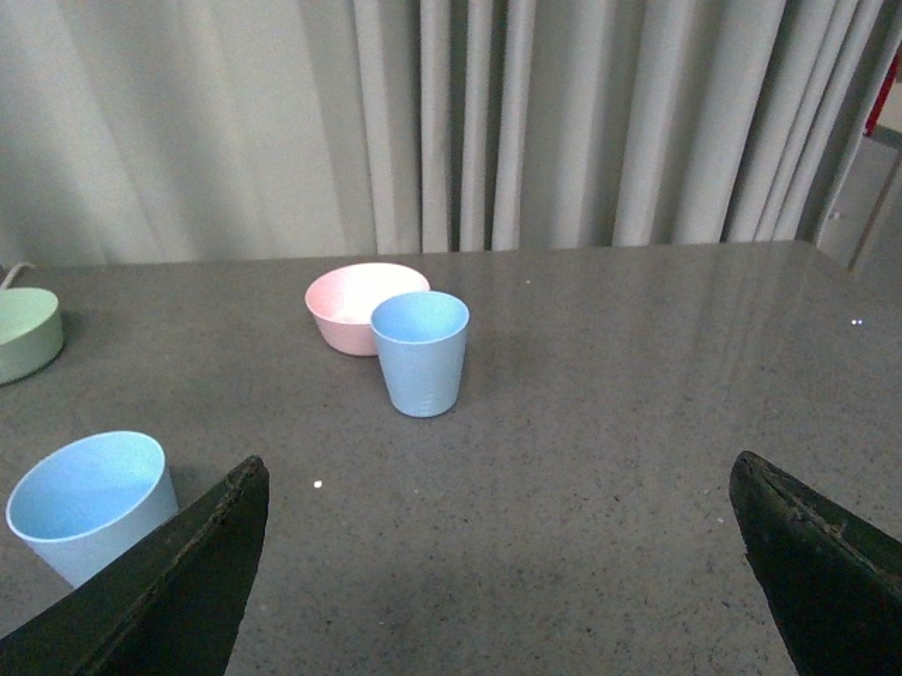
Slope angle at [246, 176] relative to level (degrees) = 86
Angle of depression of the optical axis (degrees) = 33
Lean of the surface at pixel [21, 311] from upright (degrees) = 52
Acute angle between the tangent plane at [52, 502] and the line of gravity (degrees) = 16
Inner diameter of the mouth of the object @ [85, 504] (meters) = 0.070
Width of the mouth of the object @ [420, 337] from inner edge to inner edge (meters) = 0.071
